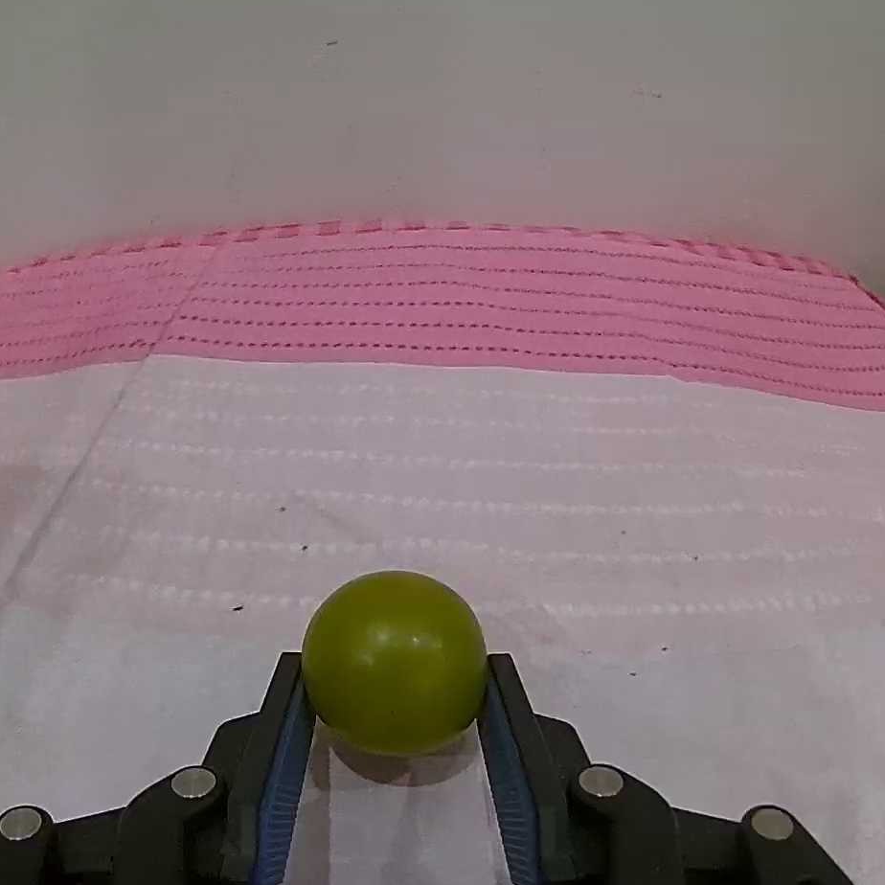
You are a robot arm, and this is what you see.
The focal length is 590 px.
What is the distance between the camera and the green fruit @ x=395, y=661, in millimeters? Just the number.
100

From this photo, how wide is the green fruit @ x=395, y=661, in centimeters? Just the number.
3.4

